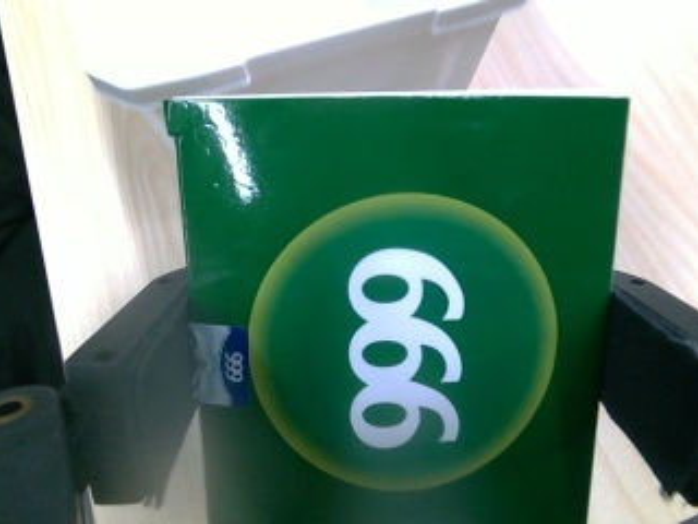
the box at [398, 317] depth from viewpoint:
8.3 centimeters
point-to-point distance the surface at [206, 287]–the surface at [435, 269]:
4.1 centimeters
